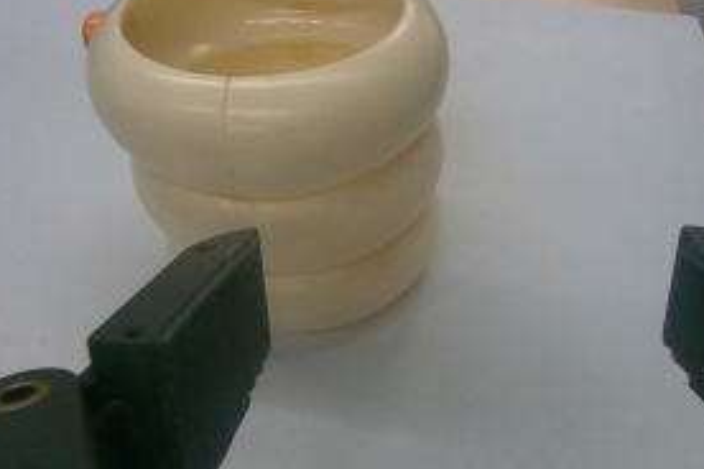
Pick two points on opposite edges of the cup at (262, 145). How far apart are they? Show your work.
Real span ≈ 9.1 cm
Edge pixels: (121, 145), (440, 145)
Span in the image = 440 - 121 = 319 px
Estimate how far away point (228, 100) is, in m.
0.13
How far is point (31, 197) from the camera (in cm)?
24.2
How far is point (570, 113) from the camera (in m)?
0.30
